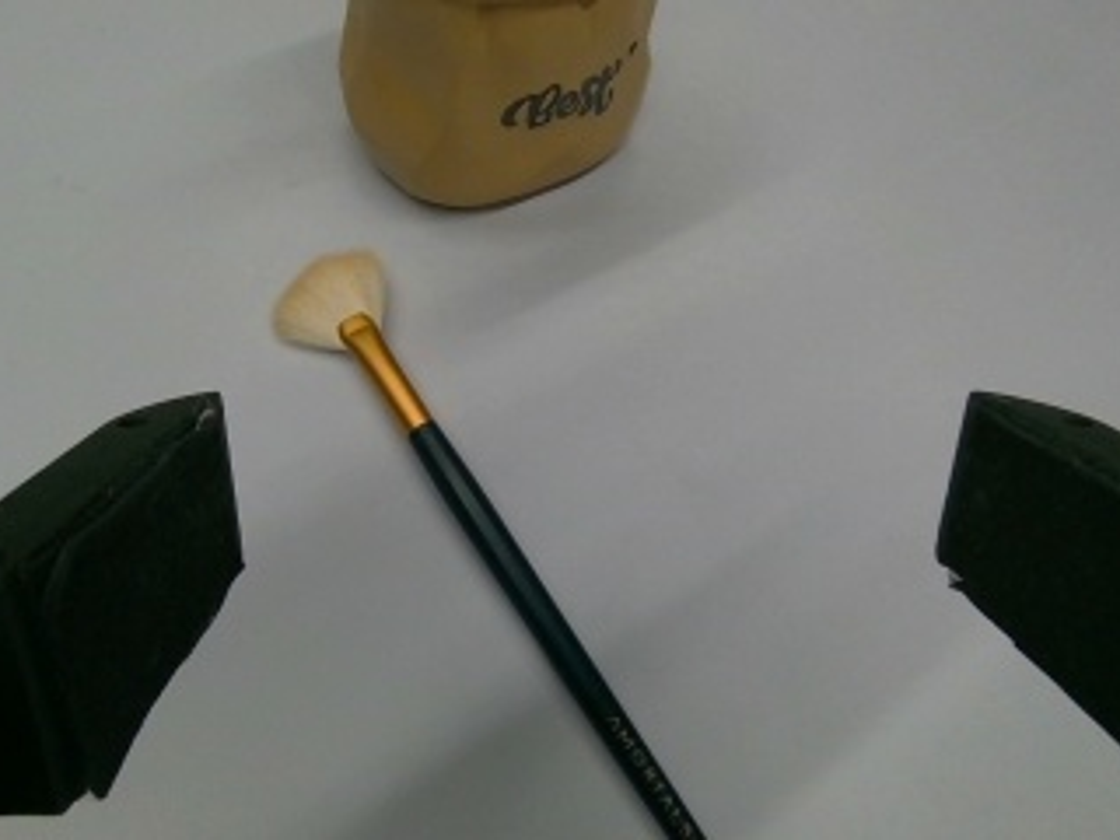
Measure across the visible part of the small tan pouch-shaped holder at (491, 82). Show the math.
Real size ~ 7.7 cm
Edge pixels: (348, 103), (638, 103)
Apparent size = 638 - 348 = 290 px
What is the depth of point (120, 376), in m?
0.176
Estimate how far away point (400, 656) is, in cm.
14.7
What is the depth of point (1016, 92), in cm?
25.4
